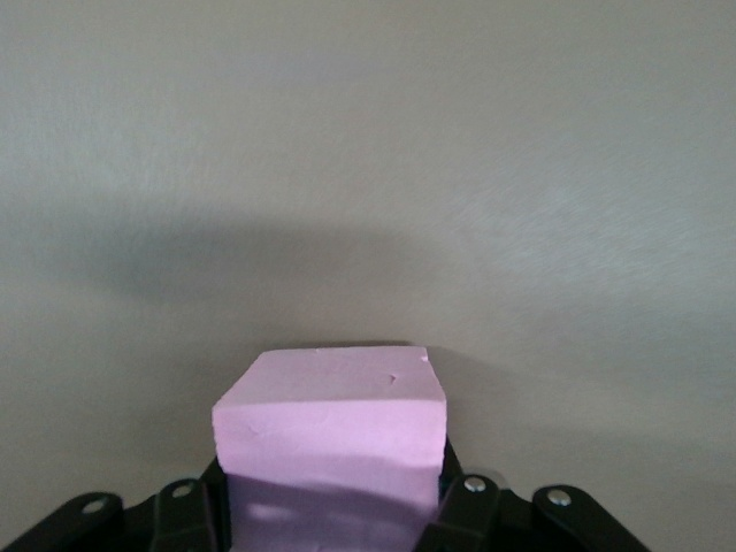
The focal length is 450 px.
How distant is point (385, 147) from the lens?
178mm

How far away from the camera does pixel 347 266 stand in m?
0.183

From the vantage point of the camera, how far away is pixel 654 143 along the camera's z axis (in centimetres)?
17.3

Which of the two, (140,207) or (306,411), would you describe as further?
(140,207)

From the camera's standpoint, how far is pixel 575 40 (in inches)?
6.74

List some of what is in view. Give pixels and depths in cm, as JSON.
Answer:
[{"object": "pink block", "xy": [331, 432], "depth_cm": 11.8}]

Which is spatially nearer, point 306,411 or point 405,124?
point 306,411

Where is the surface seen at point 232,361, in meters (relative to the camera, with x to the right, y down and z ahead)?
(-0.059, 0.036, 0.189)

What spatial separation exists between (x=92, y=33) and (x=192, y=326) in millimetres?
127

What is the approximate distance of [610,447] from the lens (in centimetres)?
18.3

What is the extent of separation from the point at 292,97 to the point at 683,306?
178 millimetres

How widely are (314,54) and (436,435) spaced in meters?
0.149

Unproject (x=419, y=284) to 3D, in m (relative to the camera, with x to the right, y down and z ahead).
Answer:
(0.020, 0.003, 0.182)

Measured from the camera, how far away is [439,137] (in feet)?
0.580

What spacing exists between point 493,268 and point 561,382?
55 mm

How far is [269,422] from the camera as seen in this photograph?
0.118 meters

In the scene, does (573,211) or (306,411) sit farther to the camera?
(573,211)

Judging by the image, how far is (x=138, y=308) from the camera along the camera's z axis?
0.189 m
